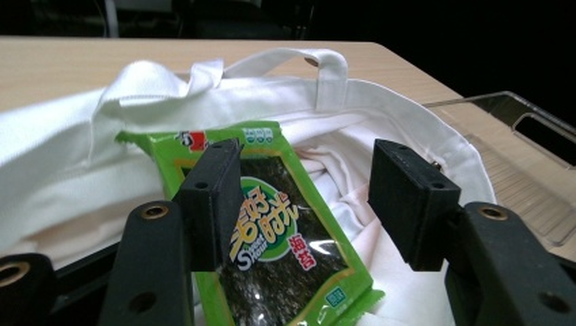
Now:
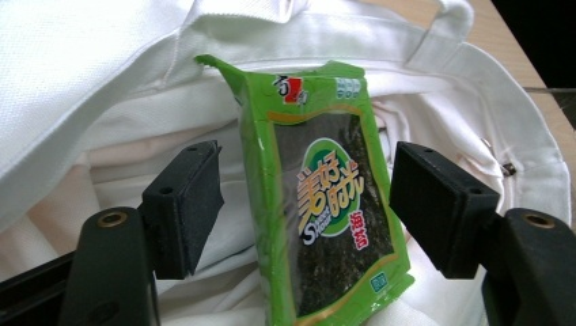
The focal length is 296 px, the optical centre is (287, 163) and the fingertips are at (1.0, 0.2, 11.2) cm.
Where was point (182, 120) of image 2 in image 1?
[116, 193]
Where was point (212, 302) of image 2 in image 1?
out of view
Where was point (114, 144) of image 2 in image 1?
[52, 224]
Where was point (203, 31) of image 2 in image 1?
[118, 118]
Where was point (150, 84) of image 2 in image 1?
[77, 165]
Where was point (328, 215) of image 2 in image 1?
[263, 242]
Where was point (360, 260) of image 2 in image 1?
[310, 279]
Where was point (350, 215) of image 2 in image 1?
[288, 239]
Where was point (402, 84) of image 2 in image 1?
[319, 126]
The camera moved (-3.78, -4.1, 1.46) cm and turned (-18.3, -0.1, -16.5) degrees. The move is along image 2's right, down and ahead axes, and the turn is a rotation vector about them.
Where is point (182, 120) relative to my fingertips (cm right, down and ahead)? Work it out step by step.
In image 1: (116, 193)
Lens distortion: small
With the camera's turn undone = (116, 193) rotated by (18.3, 0.1, 16.5) degrees = (121, 46)
Shift in y = 46 − 120 = -74 px
Pixels from centre = 46 − 163 = -117 px
Depth = (focal length × move down − pixels from centre × move ahead) ÷ shift = (296 × (-4.1) − (-117) × 1.46) ÷ (-74) = (-1213.6 − (-170.82)) ÷ (-74) = -1042.78 ÷ (-74) = 14.1 cm
Right of the camera = (x − centre x) × depth ÷ focal length = (182 − 287) × 14.1 ÷ 296 = -5.0 cm
Down from the camera = (y − centre y) × depth ÷ focal length = (120 − 163) × 14.1 ÷ 296 = -2.0 cm
From the fingertips = (right, down, depth) − fingertips = (-5.0, -2.0, 14.1) − (1.0, 0.2, 11.2) = (-6.0, -2.2, 2.9) cm
Would the fingertips close on that exact spot? no
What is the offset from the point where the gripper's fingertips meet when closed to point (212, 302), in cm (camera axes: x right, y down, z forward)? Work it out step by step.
In image 1: out of view, so can't triangulate
Estimated depth ≈ 15.4 cm
Right of the camera = (x − centre x) × depth ÷ focal length = (212 − 287) × 15.4 ÷ 296 = -3.9 cm
Down from the camera = (y − centre y) × depth ÷ focal length = (302 − 163) × 15.4 ÷ 296 = 7.2 cm
From the fingertips = (right, down, depth) − fingertips = (-3.9, 7.2, 15.4) − (1.0, 0.2, 11.2) = (-4.9, 7.0, 4.2) cm
Would the fingertips close on that exact spot? no
